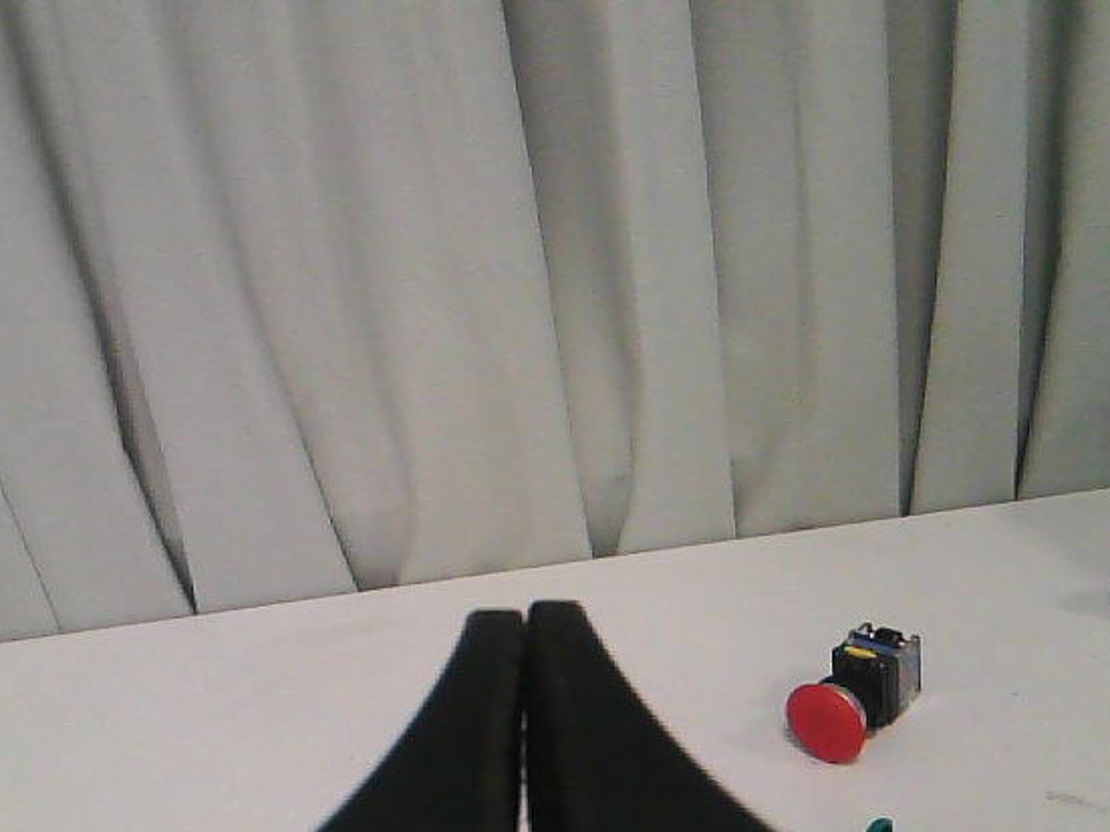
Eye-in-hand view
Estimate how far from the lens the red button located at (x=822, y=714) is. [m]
0.456 m, roughly.

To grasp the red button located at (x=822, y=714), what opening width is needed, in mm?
About 36 mm.

